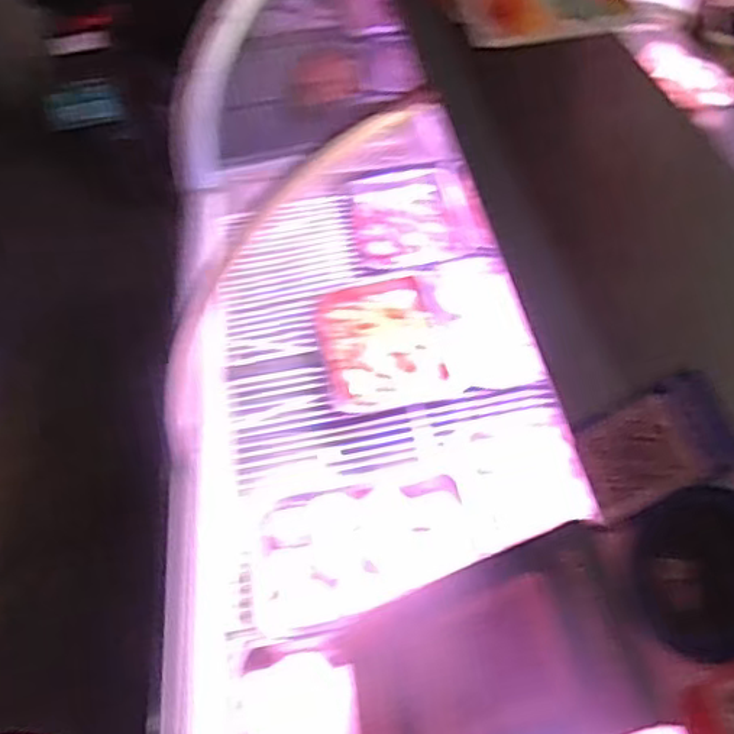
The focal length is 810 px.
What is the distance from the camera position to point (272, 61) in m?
2.01

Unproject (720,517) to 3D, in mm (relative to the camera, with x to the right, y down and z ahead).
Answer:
(164, 70, 374)

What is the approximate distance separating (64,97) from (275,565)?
1.76 m

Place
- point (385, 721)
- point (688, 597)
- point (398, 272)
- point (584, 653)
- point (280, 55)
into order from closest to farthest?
point (688, 597)
point (584, 653)
point (385, 721)
point (398, 272)
point (280, 55)

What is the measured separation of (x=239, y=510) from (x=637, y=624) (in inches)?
33.81

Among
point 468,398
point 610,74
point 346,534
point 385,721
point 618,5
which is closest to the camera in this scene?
point 385,721

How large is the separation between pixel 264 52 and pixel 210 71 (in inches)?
24.73

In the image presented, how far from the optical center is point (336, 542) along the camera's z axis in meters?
1.08

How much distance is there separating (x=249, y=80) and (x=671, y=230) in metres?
1.59

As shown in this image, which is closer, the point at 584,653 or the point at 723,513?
the point at 723,513

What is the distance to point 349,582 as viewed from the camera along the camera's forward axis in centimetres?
104.1

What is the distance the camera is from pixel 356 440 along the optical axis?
1239 millimetres

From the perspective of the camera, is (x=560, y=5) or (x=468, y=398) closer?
(x=560, y=5)

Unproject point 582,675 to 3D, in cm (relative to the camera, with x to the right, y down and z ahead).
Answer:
(11.0, 15.7, 41.4)

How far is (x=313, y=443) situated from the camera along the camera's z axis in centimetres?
125.1

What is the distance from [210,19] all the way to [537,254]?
1052 millimetres

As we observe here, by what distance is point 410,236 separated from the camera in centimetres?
152.0

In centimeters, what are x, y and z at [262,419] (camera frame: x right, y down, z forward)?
(-16.4, 8.2, 128.1)

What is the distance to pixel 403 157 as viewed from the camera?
1553mm

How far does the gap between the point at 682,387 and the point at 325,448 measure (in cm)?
84.4

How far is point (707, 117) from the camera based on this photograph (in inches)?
48.72

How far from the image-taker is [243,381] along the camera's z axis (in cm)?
132.0

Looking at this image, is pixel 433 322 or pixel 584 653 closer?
pixel 584 653
